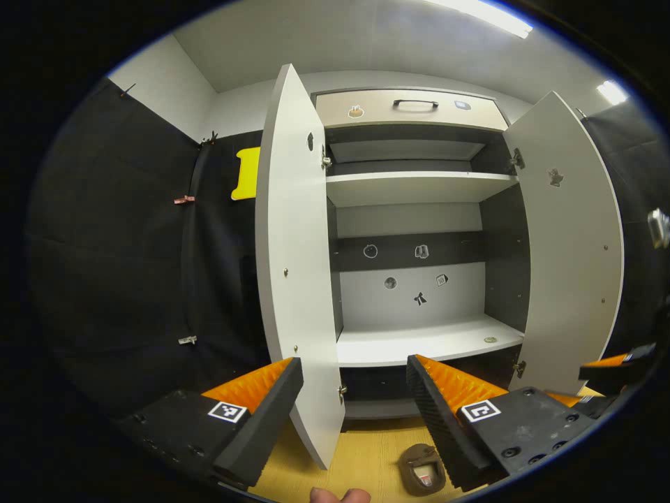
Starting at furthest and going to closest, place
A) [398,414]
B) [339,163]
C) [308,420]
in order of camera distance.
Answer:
1. [339,163]
2. [398,414]
3. [308,420]

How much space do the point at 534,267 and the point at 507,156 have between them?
13.25 inches

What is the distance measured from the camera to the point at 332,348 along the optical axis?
0.421m

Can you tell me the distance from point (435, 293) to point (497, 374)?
0.392 meters

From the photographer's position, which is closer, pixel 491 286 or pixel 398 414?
pixel 398 414

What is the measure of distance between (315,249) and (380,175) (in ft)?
0.846

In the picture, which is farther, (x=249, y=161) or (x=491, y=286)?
(x=249, y=161)

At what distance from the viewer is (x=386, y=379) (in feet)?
1.945

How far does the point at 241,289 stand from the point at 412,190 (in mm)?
847

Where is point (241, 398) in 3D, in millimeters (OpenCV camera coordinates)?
(-51, 85, 84)

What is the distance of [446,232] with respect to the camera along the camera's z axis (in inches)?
26.96

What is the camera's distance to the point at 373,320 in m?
0.709

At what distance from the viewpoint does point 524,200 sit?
0.378 meters

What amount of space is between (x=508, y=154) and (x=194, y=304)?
1.340 meters

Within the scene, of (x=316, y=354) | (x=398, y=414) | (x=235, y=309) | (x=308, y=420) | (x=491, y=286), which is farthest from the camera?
(x=235, y=309)

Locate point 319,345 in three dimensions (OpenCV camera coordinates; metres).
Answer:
(-0.028, 0.170, 0.329)

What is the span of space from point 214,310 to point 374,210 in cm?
86.8

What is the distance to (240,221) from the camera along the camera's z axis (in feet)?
3.228

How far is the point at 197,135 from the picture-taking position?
3.410 ft

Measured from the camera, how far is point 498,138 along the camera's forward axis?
1.386ft

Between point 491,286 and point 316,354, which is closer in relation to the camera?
point 316,354

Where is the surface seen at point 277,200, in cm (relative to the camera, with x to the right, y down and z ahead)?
(-6.2, -6.2, 22.8)

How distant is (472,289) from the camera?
66.0 centimetres
